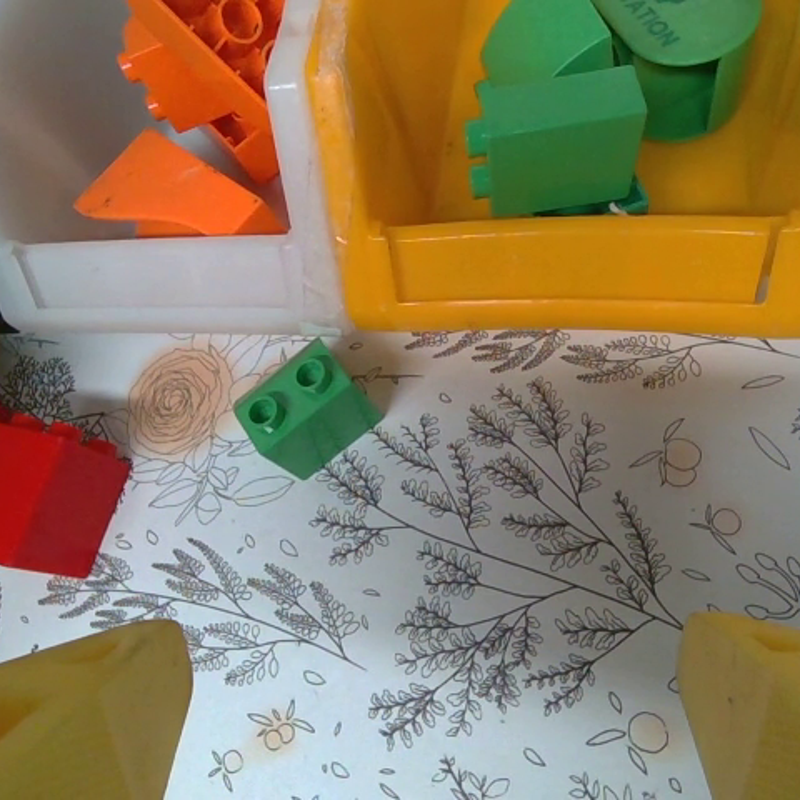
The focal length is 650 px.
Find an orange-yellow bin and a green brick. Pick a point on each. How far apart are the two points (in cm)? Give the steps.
Orange-yellow bin: pixel (589, 275), depth ≈ 15.9 cm
Green brick: pixel (305, 409), depth ≈ 17.5 cm
Gap across the image ≈ 7.9 cm
Depth gap = 17.5 - 15.9 = 1.6 cm
Distance = √(gap across the image² + depth gap²) = √(7.9² + 1.6²) = 8.1 cm
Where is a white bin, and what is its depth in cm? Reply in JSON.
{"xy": [139, 275], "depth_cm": 19.3}
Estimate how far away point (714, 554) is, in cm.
16.4
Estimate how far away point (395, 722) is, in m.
0.17
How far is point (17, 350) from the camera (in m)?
0.25
